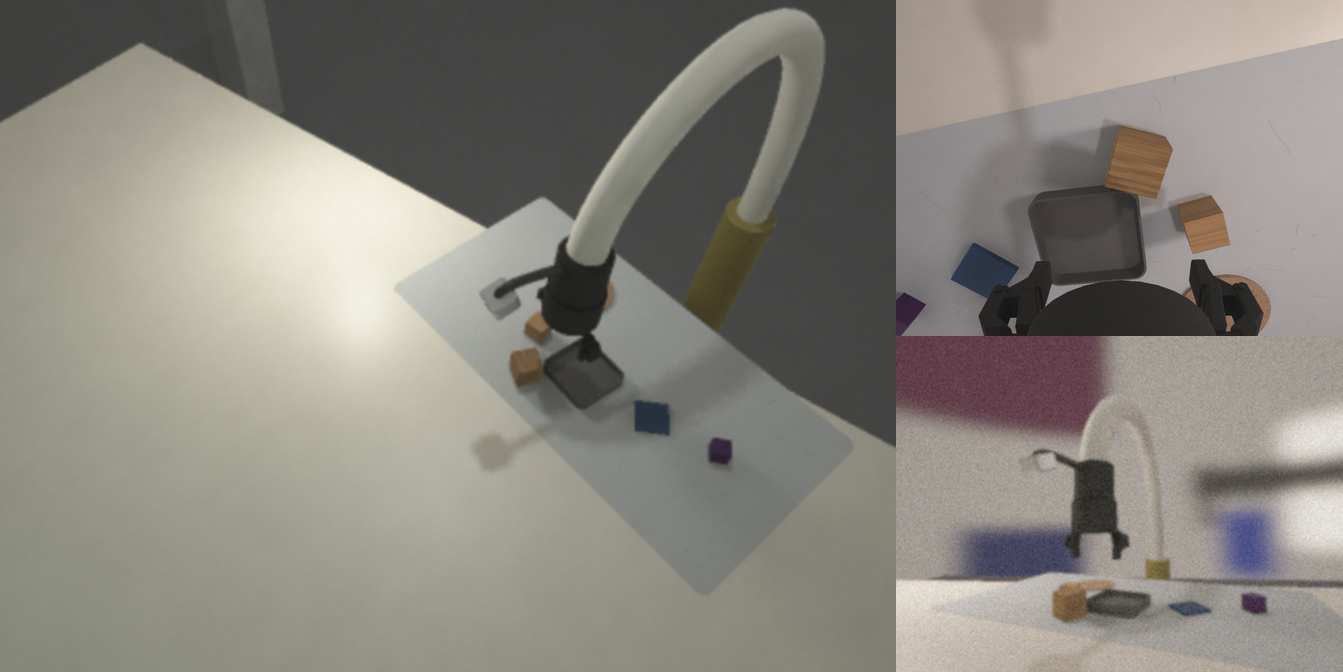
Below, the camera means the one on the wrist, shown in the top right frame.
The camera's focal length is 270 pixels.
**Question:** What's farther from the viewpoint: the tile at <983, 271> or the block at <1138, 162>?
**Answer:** tile

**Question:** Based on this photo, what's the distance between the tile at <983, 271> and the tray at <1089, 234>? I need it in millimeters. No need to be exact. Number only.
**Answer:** 115

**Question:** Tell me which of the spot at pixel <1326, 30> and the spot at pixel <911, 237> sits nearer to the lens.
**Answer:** spot at pixel <1326, 30>

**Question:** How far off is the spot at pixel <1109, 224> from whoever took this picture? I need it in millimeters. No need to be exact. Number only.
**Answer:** 248

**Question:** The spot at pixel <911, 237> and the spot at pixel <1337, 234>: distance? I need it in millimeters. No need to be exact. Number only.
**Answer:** 409

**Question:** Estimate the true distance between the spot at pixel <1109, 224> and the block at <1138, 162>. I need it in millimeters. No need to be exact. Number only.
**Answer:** 86

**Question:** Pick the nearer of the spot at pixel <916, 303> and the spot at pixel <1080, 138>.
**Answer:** spot at pixel <1080, 138>

